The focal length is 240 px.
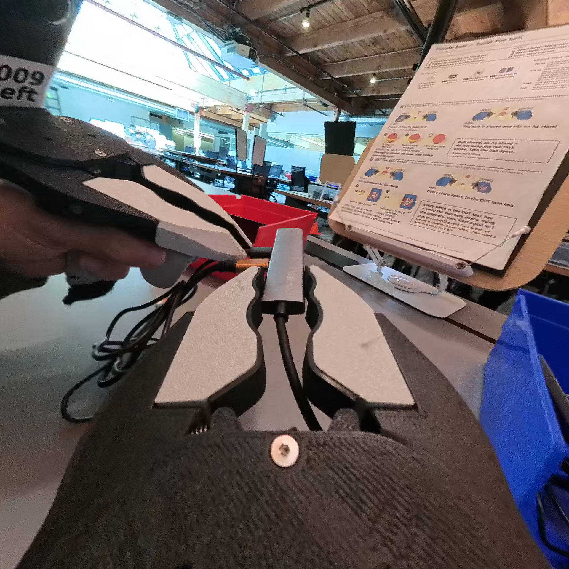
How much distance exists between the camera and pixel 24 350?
20.2 centimetres

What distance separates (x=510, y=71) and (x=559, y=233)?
30.8cm

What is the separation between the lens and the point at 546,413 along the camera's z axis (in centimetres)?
10.4

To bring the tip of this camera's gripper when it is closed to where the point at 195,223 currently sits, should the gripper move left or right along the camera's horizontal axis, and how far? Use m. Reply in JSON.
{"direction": "left", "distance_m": 0.054}

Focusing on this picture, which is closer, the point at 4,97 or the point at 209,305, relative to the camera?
the point at 209,305

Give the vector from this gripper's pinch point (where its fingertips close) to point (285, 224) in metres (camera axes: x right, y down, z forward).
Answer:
(0.002, -0.095, 0.262)

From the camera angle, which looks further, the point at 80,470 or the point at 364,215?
the point at 364,215

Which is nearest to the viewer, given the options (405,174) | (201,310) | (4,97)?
(201,310)

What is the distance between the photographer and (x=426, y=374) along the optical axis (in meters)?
0.071

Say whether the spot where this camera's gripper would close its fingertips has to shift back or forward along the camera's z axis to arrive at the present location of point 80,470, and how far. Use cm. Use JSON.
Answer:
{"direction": "back", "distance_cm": 9.4}

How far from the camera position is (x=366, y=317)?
0.300 ft

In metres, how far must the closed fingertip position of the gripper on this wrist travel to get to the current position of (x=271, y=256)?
0.013

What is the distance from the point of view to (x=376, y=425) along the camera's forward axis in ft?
0.198

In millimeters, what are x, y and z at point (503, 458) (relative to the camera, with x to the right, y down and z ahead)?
(121, 97, 132)

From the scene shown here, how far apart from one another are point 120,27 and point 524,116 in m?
7.254

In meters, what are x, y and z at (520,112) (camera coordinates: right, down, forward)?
(0.364, -0.265, 0.369)

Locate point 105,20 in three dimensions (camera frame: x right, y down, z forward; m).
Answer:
(-3.352, -4.952, 4.474)

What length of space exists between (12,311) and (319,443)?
0.338 metres

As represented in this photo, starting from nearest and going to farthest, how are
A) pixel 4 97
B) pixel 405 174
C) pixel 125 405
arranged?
pixel 125 405 → pixel 4 97 → pixel 405 174

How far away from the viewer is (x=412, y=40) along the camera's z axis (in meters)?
4.348

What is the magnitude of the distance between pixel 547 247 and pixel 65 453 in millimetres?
524

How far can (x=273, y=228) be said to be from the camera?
36.4 centimetres

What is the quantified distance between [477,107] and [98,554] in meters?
0.617

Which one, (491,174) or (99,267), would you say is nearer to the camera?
(99,267)

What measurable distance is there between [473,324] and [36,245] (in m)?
0.558

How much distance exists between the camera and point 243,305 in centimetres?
9.7

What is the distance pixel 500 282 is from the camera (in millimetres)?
327
